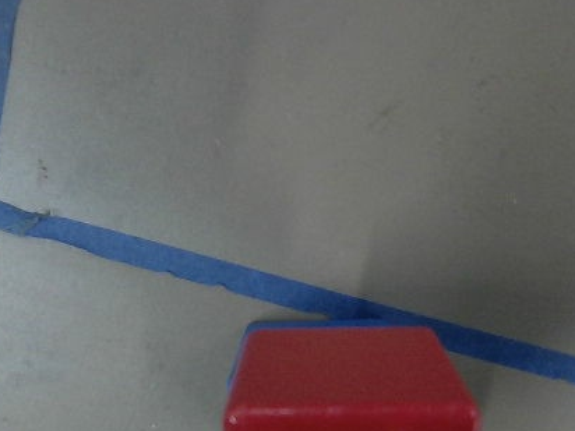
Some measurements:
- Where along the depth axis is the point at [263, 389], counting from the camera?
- It's about 14.7cm away.
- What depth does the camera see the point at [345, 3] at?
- Its depth is about 20.5cm.
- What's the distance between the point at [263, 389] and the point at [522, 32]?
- 13.7cm or so.
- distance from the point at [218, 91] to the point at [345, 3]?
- Estimated: 4.8cm.
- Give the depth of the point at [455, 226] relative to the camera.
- I'd say 21.3cm.
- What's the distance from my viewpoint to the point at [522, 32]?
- Roughly 20.4cm.
